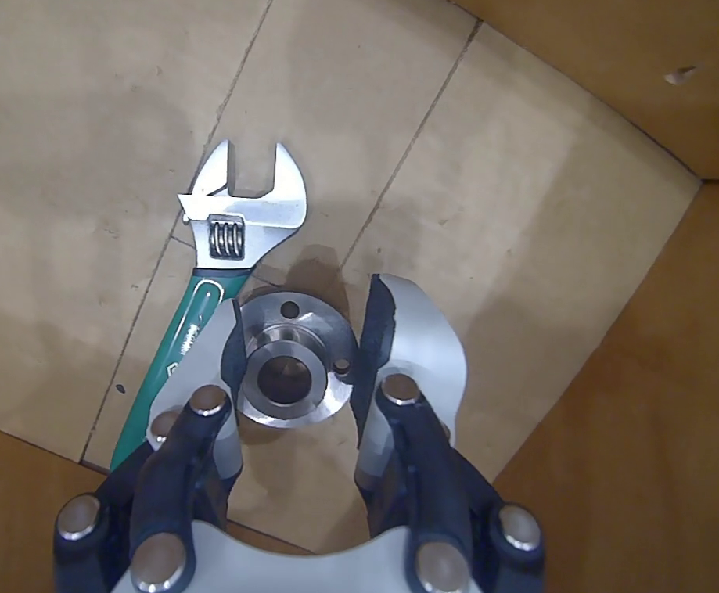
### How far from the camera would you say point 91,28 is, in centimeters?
10.3

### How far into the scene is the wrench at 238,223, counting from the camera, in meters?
0.127

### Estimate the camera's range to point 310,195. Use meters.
0.131

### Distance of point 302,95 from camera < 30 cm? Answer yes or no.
Yes.

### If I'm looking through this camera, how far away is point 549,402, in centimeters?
17.3

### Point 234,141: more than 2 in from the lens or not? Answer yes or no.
Yes.

